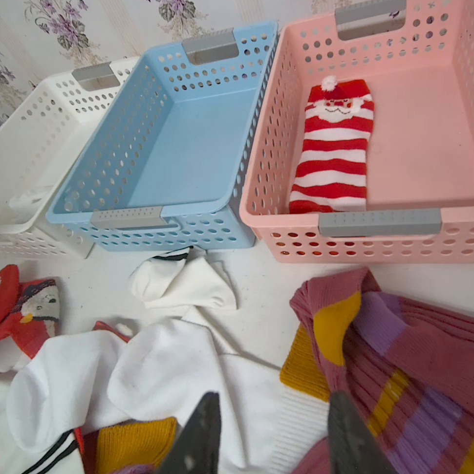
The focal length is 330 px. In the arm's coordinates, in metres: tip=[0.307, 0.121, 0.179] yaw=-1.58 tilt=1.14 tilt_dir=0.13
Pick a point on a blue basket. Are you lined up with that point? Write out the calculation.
Blue basket: pixel (149, 192)
Spot straight below the gripper: (342, 458)
Gap right in the image: about -0.218 m
Gap up in the image: about 0.276 m
Image right, in the arm's axes = (cos(yaw), sin(yaw)) = (cos(-1.58), sin(-1.58)) = (-0.009, -1.000)
Image up, in the arm's axes = (-sin(yaw), cos(yaw)) = (1.000, -0.009)
Move = gap right * image right + gap up * image up = -0.218 * (-0.009, -1.000) + 0.276 * (1.000, -0.009) = (0.278, 0.216) m
Target = tip + move = (0.307, 0.121) + (0.278, 0.216) = (0.585, 0.337) m
Distance to move = sqrt(0.278^2 + 0.216^2) = 0.352 m
Lined up (within 0.02 m)? 0.352 >= 0.02, so no
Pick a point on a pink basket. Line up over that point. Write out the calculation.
Pink basket: pixel (459, 182)
Spot straight below the gripper: (342, 458)
Gap right in the image: about 0.137 m
Gap up in the image: about 0.202 m
Image right, in the arm's axes = (cos(yaw), sin(yaw)) = (cos(-1.58), sin(-1.58)) = (-0.009, -1.000)
Image up, in the arm's axes = (-sin(yaw), cos(yaw)) = (1.000, -0.009)
Move = gap right * image right + gap up * image up = 0.137 * (-0.009, -1.000) + 0.202 * (1.000, -0.009) = (0.201, -0.139) m
Target = tip + move = (0.307, 0.121) + (0.201, -0.139) = (0.508, -0.018) m
Distance to move = sqrt(0.201^2 + (-0.139)^2) = 0.244 m
Lined up before the move (within 0.02 m)? 0.244 >= 0.02, so no
